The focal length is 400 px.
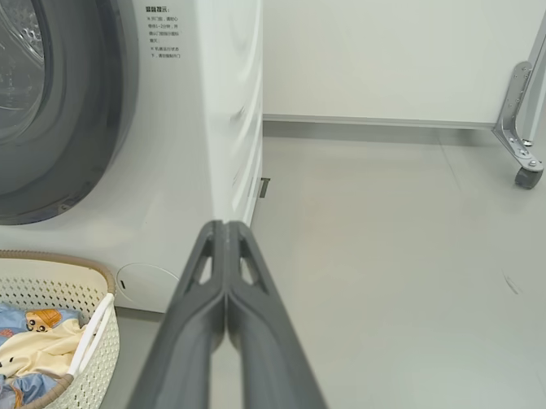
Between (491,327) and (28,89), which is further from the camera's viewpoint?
(491,327)

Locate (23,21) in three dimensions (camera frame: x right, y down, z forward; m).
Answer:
(-0.255, -0.189, 0.365)

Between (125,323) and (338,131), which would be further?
(338,131)

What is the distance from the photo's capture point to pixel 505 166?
963 millimetres

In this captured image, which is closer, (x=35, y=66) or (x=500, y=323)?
(x=35, y=66)

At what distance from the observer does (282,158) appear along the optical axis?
0.965 m

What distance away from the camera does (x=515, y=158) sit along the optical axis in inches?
35.79

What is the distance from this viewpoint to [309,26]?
858 mm

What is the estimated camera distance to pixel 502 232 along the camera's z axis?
783 millimetres

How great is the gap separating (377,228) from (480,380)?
0.299 metres

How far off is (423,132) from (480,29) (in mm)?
284

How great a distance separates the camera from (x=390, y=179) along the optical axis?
2.990ft

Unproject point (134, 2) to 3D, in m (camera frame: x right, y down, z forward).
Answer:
(-0.115, -0.170, 0.313)

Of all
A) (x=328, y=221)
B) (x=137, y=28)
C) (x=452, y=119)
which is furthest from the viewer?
(x=452, y=119)

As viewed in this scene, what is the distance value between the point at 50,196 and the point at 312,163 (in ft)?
2.136

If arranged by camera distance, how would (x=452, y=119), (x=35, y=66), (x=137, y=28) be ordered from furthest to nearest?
(x=452, y=119)
(x=35, y=66)
(x=137, y=28)

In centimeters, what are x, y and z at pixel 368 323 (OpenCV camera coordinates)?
(13.5, 17.1, 60.7)

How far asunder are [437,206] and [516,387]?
1.215 feet

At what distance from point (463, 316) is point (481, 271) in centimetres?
11.0

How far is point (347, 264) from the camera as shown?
2.292 feet

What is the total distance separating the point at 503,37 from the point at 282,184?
1.766 feet

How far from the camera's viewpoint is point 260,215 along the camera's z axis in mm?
795

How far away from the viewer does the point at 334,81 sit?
92.8 centimetres
